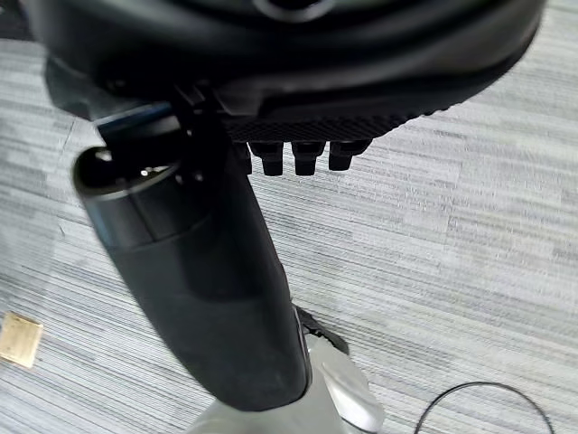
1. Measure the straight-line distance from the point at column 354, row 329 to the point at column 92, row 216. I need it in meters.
0.624 m
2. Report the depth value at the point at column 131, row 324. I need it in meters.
0.704 m
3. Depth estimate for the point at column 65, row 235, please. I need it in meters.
0.769 m
